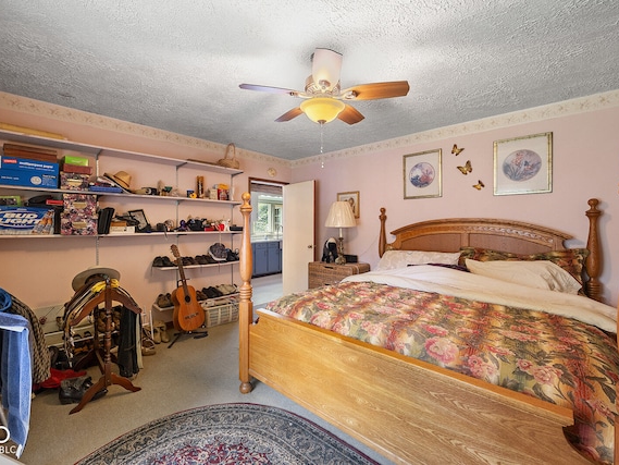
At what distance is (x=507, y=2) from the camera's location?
152cm

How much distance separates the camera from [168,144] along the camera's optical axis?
3475mm

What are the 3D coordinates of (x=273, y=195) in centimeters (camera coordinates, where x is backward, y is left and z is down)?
(-754, 99, -100)

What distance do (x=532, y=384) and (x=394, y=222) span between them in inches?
111

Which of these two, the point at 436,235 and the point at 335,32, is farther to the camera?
the point at 436,235

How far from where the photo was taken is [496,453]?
1.11 m

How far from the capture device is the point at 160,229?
3256 millimetres

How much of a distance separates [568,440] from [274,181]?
14.2 feet

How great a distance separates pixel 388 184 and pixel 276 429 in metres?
3.12

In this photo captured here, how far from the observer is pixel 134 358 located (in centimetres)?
222

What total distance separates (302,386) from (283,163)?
3.80 metres

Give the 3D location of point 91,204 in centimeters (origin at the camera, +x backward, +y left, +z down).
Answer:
(-270, 216, -28)

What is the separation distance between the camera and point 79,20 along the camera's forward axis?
1.56 meters

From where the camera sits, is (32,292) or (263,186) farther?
(263,186)

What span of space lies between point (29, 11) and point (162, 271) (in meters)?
2.61

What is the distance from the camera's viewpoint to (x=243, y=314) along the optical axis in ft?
7.02

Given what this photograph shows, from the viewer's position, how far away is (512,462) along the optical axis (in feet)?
3.52

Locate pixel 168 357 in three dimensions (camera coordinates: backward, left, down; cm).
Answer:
(-267, 138, 122)

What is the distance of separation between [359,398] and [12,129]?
3438 millimetres

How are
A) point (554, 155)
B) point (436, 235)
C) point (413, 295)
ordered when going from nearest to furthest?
1. point (413, 295)
2. point (554, 155)
3. point (436, 235)

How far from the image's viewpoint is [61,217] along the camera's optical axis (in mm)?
2539

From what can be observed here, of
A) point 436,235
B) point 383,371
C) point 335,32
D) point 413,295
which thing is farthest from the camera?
point 436,235

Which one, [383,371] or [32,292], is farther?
[32,292]
